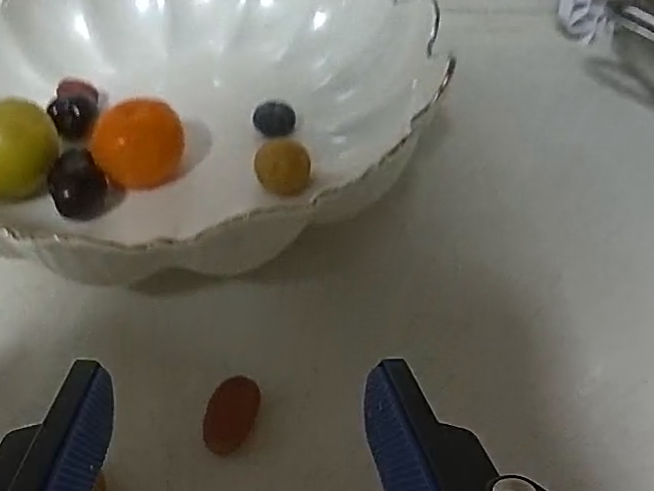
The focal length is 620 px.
| camera-to-orange at (137, 139) distance (inches) | 11 |
| width of the orange at (137, 139) (inches) | 2 |
| lens-to-white scalloped bowl distance (inches) | 16 |
| camera-to-green fruit at (9, 144) distance (inches) | 11 |
